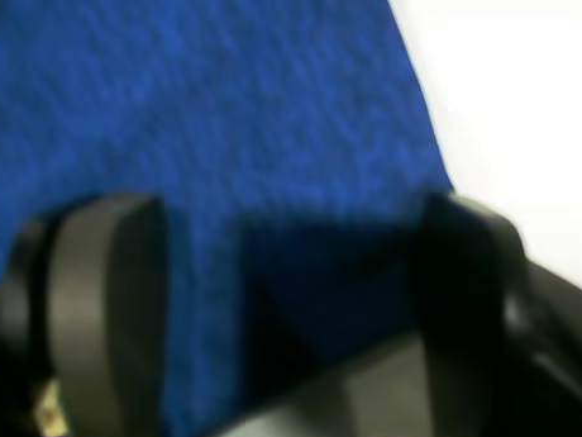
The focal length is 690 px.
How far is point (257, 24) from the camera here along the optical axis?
0.445ft

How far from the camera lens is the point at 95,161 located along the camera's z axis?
12.9 centimetres

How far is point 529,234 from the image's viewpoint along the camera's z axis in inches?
5.03

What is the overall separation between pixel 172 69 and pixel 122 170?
21 mm

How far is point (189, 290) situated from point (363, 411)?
0.04m

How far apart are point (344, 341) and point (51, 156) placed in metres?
0.06

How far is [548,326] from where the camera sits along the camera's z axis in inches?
3.08

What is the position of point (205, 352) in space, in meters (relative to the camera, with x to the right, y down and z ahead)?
(-0.015, 0.024, 0.123)

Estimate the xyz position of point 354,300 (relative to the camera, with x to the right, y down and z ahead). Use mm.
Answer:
(11, 14, 119)

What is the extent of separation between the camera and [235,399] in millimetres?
125

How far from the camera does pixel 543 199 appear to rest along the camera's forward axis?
0.13 metres

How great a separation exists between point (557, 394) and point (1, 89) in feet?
0.37

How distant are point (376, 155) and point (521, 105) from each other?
3.0 centimetres

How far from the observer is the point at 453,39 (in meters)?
0.13

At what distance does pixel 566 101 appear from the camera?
0.13m

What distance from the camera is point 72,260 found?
86 mm

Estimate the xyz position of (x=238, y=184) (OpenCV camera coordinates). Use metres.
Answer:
(-0.009, -0.006, 0.121)

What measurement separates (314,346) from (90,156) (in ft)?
0.17
